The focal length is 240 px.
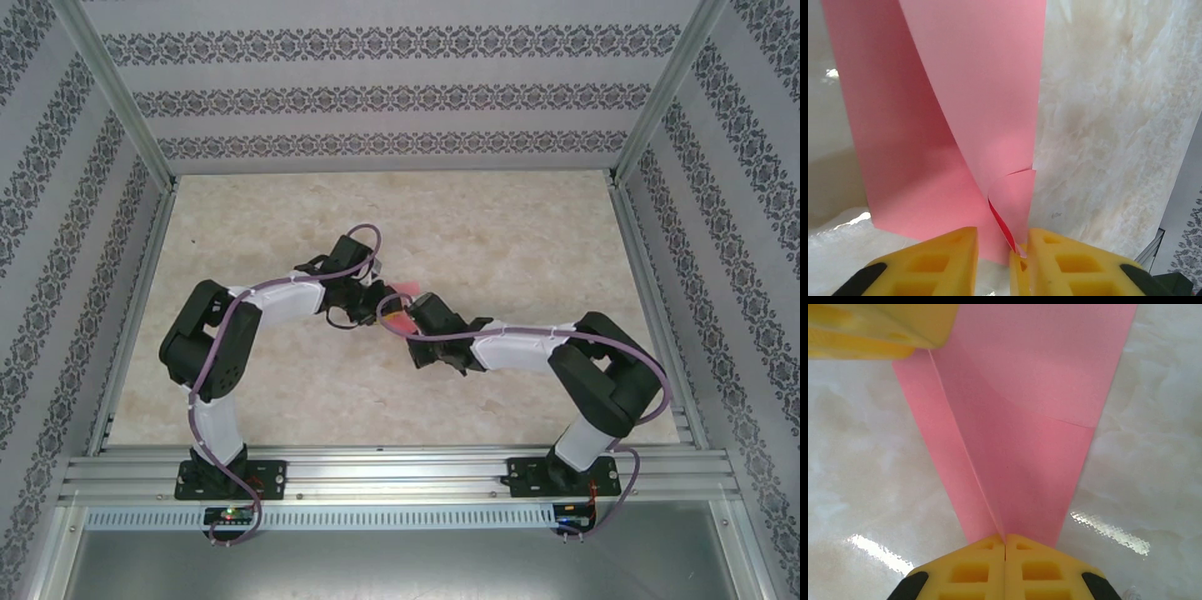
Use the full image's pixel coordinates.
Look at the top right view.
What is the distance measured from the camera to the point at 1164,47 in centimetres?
24.3

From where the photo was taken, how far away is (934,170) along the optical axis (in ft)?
0.365

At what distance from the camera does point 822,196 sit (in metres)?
0.085

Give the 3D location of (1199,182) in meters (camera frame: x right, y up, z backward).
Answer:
(0.435, -0.072, -0.526)

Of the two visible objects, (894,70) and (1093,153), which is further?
(1093,153)

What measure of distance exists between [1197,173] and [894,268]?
652 millimetres

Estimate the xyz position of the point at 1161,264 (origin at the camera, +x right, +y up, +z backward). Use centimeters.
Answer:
(41.1, -29.3, -61.5)

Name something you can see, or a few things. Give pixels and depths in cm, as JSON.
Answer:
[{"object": "tabletop", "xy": [1103, 123], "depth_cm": 20.7}]

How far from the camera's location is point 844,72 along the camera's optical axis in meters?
0.078

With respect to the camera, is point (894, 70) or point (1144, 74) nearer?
point (894, 70)

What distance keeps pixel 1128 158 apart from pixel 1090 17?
175 millimetres

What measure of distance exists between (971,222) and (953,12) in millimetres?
103

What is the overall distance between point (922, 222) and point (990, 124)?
5.8 cm

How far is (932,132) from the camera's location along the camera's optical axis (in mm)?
105

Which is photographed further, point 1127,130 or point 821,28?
point 1127,130

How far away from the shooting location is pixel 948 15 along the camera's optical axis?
92 millimetres

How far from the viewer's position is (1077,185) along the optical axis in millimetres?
211

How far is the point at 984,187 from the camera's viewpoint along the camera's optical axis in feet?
0.440
